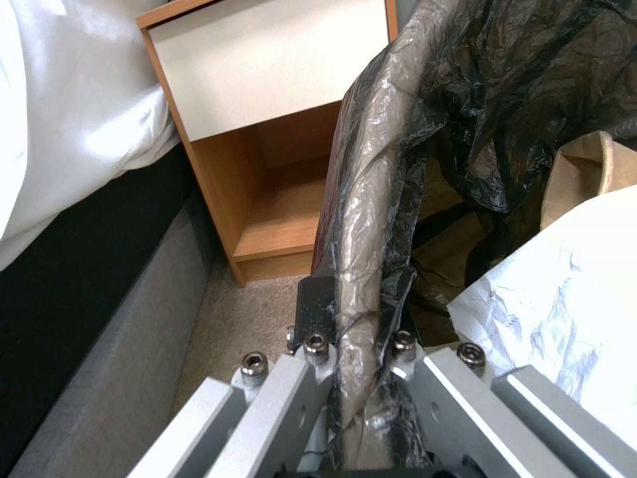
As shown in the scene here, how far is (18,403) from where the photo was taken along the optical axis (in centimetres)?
33.8

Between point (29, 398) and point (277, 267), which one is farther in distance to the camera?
point (277, 267)

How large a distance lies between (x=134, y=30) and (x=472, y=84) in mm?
543

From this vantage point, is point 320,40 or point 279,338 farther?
point 279,338

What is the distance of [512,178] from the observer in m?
0.209

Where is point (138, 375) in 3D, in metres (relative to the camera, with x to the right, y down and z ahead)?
(-0.271, 0.152, 0.487)

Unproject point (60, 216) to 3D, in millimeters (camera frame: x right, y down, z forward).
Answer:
(-309, -22, 386)

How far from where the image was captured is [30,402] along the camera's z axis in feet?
1.143

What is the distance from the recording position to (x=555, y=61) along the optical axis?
0.565 feet

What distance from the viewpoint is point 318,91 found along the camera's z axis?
0.507 meters

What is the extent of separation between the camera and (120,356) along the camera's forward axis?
45.6 cm

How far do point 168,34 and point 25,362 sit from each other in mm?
381

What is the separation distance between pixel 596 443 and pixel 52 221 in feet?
1.587

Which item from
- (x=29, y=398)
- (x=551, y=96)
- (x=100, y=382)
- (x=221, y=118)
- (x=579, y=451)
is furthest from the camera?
(x=221, y=118)

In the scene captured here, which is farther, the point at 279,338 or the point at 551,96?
the point at 279,338

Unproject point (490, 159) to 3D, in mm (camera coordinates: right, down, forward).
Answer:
(111, -39, 206)

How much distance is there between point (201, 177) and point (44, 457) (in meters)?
0.378

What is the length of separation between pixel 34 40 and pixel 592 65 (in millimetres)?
531

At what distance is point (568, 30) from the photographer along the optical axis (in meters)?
0.163

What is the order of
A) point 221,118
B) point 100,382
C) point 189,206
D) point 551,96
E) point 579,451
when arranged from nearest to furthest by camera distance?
1. point 579,451
2. point 551,96
3. point 100,382
4. point 221,118
5. point 189,206

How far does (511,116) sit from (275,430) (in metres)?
0.195

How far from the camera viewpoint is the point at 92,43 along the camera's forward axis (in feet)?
1.472

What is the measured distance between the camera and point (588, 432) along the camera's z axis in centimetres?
6.8
